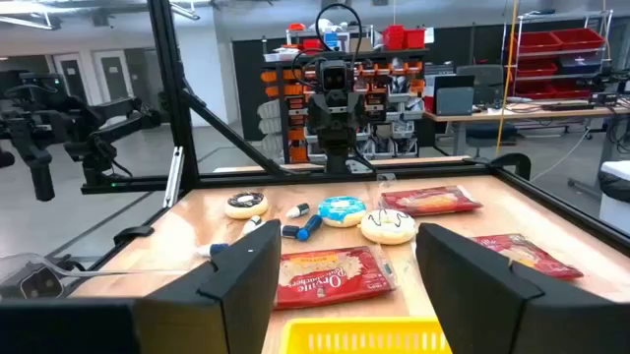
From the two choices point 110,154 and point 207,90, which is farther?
point 207,90

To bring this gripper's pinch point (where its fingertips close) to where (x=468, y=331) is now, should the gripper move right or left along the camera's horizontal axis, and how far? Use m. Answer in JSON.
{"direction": "right", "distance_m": 0.026}

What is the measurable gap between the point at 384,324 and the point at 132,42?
4.740 metres

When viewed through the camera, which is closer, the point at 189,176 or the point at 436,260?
the point at 436,260

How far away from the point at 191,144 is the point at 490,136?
2673mm

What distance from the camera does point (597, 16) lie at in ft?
11.904

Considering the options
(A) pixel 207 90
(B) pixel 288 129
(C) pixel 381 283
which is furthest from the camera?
(A) pixel 207 90

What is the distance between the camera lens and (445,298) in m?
0.086

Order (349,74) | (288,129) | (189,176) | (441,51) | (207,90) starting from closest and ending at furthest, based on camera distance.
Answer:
(349,74) → (189,176) → (288,129) → (441,51) → (207,90)

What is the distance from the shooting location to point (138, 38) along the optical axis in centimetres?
393.6

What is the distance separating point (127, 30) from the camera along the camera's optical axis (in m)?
3.906

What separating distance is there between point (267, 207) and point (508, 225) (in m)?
0.422

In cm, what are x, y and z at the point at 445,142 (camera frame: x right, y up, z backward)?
(152.1, 44.0, -375.8)

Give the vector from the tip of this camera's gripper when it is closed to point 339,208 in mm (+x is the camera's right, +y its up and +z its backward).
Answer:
(27, -32, -437)

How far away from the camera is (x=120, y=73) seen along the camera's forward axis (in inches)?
156.95

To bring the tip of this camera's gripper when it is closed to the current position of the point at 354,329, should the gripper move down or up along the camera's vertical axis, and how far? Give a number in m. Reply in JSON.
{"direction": "down", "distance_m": 0.104}

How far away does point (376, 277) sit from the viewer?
38.4 centimetres

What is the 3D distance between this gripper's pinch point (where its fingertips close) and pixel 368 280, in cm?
29.5

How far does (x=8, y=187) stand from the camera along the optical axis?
3754 mm

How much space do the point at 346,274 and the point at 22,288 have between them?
1.187 feet

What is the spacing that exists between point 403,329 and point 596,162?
13.994ft

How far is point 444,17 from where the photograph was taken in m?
3.689

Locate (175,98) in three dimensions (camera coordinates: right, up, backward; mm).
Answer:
(-316, 180, -709)

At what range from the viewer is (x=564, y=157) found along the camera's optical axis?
10.972 ft

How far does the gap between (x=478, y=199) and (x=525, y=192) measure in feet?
0.318

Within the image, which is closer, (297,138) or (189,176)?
(189,176)

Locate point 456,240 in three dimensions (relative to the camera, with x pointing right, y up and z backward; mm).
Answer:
(38, -17, -87)
